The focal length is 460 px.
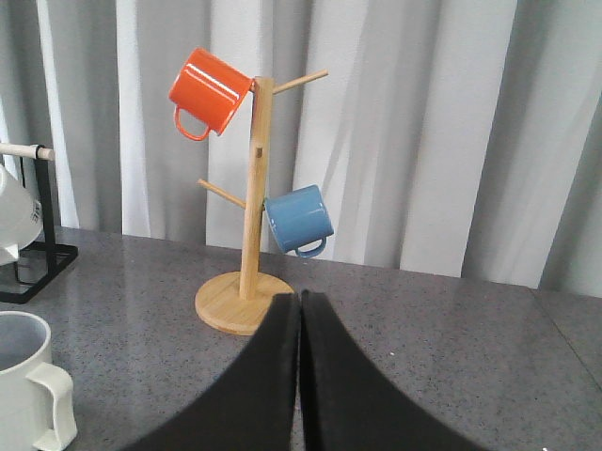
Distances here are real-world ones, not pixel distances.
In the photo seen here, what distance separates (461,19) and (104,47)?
48.8cm

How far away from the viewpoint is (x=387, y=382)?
7.5 centimetres

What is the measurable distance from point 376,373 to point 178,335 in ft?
1.61

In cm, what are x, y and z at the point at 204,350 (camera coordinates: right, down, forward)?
(-10.3, 15.1, 51.4)

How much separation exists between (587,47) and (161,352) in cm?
62.5

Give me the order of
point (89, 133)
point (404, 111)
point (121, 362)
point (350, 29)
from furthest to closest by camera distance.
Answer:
1. point (89, 133)
2. point (404, 111)
3. point (350, 29)
4. point (121, 362)

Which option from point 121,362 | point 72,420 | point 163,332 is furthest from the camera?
point 163,332

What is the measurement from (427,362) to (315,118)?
0.35 m

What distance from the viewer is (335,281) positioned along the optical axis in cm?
67.7

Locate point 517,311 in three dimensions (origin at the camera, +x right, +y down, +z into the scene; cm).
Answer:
(30.8, 13.6, 65.5)

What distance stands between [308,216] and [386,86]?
0.23m

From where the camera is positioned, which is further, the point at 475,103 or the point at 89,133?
the point at 89,133

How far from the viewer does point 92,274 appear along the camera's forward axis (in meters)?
0.63

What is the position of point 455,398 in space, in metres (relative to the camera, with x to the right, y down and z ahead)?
(0.165, 0.192, 0.487)

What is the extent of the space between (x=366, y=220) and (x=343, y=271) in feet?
0.28

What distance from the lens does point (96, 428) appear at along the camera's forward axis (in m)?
0.41

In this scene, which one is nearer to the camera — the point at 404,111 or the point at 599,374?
the point at 599,374

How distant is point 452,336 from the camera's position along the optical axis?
585 mm

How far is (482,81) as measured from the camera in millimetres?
609

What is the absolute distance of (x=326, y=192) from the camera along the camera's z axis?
2.264 feet

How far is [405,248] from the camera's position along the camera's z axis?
2.375ft

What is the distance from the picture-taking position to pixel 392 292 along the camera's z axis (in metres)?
0.67

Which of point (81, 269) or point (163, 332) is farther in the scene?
point (81, 269)
